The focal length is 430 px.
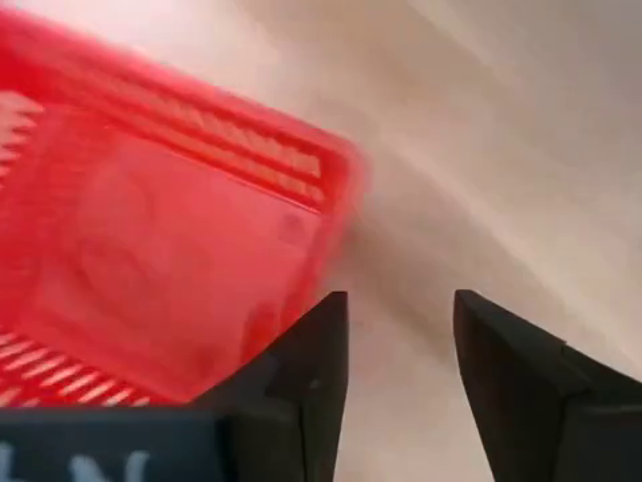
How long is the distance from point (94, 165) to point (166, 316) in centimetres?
6.3

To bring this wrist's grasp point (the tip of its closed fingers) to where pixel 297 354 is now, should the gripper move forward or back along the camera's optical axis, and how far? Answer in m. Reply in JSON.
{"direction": "back", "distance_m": 0.035}

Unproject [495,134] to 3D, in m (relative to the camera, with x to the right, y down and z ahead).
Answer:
(0.065, -0.040, 0.156)

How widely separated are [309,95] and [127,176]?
74mm

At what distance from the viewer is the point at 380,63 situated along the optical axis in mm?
164

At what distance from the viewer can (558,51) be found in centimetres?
15.5

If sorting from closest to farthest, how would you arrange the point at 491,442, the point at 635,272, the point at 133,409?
the point at 133,409 < the point at 491,442 < the point at 635,272

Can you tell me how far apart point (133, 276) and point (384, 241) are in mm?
93

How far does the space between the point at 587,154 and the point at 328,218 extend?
0.099 metres

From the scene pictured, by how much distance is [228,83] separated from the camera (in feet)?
0.560

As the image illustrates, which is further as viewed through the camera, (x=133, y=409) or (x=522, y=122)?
(x=522, y=122)

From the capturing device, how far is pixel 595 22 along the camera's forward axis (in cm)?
15.4

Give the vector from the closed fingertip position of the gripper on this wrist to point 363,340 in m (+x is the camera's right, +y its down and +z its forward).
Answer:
(-0.005, 0.017, 0.050)

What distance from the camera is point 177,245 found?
165 millimetres

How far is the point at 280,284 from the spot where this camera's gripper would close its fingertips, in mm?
64

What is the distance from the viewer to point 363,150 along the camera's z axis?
16.2 cm

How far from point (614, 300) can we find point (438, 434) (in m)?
0.080

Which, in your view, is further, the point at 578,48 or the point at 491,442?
the point at 578,48

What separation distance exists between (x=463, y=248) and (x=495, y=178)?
0.094 ft

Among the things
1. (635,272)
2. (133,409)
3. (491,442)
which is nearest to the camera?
(133,409)

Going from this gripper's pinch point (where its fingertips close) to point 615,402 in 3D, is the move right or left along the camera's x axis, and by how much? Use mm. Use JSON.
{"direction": "right", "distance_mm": 20}

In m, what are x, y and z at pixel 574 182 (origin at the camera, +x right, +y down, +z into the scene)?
(0.093, -0.021, 0.151)

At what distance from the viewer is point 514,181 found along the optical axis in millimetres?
154

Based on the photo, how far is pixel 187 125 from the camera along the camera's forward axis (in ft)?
0.543

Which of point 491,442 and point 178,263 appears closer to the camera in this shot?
point 491,442

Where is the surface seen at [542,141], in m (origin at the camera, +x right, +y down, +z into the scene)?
(0.082, -0.037, 0.154)

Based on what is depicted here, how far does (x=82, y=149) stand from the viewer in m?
0.169
